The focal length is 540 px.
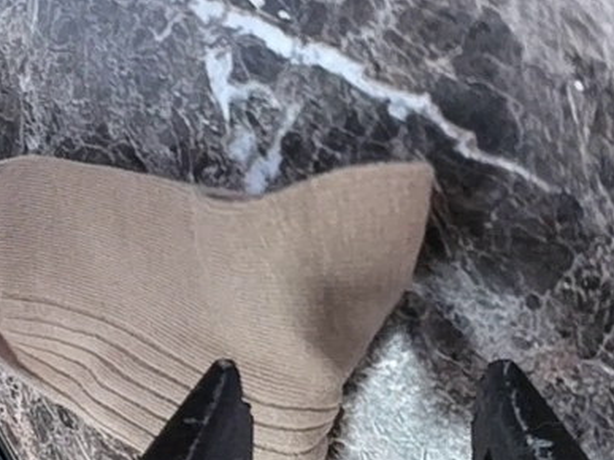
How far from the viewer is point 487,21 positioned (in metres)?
0.104

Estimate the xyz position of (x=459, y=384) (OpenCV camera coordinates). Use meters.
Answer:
(0.033, 0.035, 0.115)

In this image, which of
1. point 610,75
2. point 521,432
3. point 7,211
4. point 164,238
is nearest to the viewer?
point 521,432

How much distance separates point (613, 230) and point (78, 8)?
17.6 centimetres

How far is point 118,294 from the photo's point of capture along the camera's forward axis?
0.467 feet

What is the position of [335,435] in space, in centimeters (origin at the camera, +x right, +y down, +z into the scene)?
(0.7, 5.2, 13.2)

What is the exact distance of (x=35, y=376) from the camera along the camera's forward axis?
16.4cm

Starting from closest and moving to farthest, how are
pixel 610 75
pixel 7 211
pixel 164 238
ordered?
pixel 610 75 → pixel 164 238 → pixel 7 211

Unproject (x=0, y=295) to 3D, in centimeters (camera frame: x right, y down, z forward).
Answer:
(-10.1, 2.2, 15.9)

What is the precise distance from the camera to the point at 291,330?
0.113 m

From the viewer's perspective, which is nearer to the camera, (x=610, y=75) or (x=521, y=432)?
(x=521, y=432)

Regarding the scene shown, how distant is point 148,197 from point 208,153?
0.067ft

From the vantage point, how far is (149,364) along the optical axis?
141mm

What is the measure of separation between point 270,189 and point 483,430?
78mm

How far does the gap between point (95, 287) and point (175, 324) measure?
3.1 cm

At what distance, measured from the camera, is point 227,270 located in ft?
0.395

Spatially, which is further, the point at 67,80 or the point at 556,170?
the point at 67,80

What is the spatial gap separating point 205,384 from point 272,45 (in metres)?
0.089

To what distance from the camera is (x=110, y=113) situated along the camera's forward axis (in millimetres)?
162

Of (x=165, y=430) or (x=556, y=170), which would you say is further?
(x=556, y=170)

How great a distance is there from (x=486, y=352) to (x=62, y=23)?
17.3 centimetres

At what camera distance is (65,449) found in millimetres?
194

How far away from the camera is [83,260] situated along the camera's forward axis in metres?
0.147
